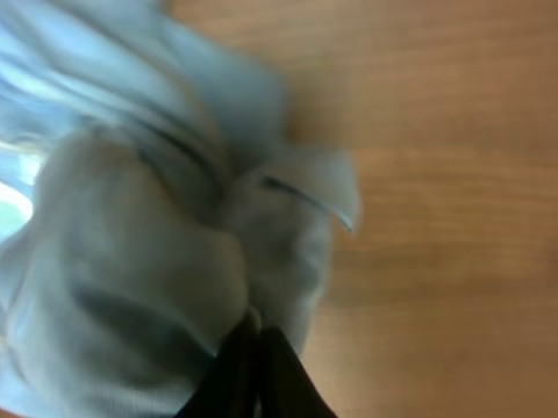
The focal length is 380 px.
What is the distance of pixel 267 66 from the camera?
183 millimetres

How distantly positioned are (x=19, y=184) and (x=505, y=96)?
0.250 m

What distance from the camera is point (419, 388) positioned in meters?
0.247

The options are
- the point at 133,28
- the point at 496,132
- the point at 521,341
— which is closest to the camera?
the point at 133,28

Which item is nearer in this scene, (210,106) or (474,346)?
(210,106)

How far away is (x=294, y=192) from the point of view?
19.1 centimetres

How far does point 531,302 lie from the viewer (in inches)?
9.02

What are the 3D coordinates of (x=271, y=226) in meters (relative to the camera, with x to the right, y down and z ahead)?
(-0.004, 0.009, 0.187)

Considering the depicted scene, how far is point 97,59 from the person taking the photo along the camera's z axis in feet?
0.573

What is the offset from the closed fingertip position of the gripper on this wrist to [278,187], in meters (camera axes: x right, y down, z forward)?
(0.006, -0.045, 0.095)

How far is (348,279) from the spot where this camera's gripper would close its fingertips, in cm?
13.4

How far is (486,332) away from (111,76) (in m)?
0.256

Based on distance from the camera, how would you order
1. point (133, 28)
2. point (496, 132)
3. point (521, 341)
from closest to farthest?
point (133, 28), point (496, 132), point (521, 341)

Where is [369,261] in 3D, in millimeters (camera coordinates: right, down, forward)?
(51, 30, 218)

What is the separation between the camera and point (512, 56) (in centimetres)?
18.6

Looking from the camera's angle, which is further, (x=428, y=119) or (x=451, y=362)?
(x=451, y=362)

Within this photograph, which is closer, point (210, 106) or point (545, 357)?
point (210, 106)

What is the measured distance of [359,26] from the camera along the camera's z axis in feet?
0.587

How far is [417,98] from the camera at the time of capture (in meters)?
0.190

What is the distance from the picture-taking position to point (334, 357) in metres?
0.237

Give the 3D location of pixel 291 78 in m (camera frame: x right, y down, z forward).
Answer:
(0.006, -0.064, 0.185)

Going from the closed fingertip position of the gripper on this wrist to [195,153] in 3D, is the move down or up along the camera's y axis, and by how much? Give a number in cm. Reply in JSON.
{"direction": "up", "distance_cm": 6.2}

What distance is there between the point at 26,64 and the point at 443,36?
201 mm

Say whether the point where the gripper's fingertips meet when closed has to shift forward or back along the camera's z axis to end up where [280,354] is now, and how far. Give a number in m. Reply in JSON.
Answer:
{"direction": "back", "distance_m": 0.020}

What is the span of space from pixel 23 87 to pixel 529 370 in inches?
13.09

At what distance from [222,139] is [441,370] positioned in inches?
7.76
